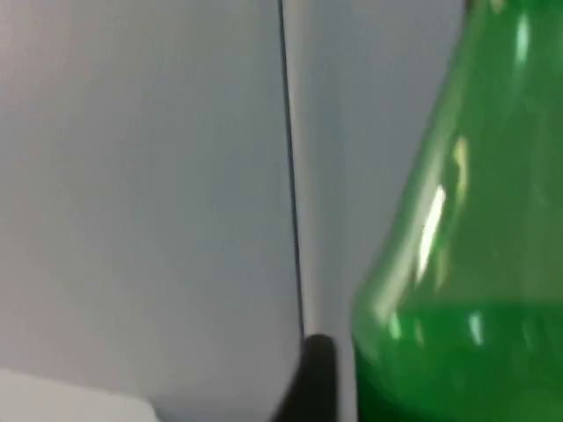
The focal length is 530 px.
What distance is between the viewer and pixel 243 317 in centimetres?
35.1

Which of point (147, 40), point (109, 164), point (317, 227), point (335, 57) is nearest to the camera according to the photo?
point (335, 57)

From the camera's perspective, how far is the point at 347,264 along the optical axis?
1.023ft

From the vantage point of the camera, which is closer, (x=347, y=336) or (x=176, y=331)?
(x=347, y=336)

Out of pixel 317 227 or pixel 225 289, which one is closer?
pixel 317 227

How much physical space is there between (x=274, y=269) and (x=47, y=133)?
0.655 ft

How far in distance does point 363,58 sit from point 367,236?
0.316ft

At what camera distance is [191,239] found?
35.7 centimetres

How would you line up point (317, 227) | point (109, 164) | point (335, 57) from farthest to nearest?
1. point (109, 164)
2. point (317, 227)
3. point (335, 57)

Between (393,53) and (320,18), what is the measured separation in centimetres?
4.5

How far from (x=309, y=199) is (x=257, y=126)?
54 mm

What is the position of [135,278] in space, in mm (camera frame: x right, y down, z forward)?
(-104, 37, 384)

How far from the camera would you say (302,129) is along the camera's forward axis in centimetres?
30.7

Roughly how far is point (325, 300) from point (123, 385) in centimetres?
18.7

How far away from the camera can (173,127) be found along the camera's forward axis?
1.132 ft

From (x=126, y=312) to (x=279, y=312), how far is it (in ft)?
0.412

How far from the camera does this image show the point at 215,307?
14.14 inches

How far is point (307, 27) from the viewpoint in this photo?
11.61 inches

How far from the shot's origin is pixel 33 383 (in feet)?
1.482

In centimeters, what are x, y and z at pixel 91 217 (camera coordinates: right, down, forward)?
(-13.7, -0.6, 39.1)

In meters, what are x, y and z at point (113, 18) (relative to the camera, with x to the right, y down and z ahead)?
(-0.108, -0.134, 0.349)

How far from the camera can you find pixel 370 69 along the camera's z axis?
0.284 metres

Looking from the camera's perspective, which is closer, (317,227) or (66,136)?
(317,227)
